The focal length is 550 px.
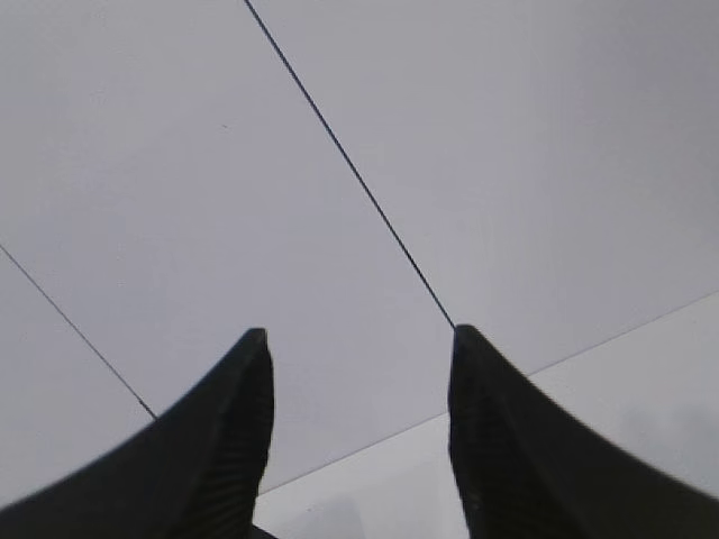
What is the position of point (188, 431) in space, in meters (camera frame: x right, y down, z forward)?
(-0.025, 0.026, 0.079)

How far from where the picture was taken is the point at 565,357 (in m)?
0.652

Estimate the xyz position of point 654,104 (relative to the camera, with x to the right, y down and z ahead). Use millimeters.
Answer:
(280, -138, 533)

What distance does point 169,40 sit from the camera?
20.74 inches

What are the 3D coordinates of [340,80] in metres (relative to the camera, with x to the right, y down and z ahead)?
(-0.021, -0.164, 0.537)

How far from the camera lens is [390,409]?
0.699m

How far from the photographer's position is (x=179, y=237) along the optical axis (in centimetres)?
61.4

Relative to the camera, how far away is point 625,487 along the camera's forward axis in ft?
0.213

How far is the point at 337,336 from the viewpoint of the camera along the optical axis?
660 millimetres

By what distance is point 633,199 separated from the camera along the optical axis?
572 mm

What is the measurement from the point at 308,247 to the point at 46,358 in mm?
360

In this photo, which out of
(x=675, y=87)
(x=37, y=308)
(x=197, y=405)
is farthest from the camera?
(x=37, y=308)

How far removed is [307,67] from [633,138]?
0.327 m

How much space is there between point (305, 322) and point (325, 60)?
0.298 m

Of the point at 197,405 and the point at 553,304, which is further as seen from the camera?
the point at 553,304

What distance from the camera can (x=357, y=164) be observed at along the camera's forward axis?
1.877 feet

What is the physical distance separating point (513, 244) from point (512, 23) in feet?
0.732

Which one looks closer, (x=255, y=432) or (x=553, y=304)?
(x=255, y=432)

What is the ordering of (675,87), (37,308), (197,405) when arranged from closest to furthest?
(197,405) → (675,87) → (37,308)

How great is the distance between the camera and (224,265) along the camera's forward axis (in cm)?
62.6

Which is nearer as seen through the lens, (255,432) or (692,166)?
(255,432)

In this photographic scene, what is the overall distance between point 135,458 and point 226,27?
20.32 inches

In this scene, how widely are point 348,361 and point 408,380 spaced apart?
0.255ft
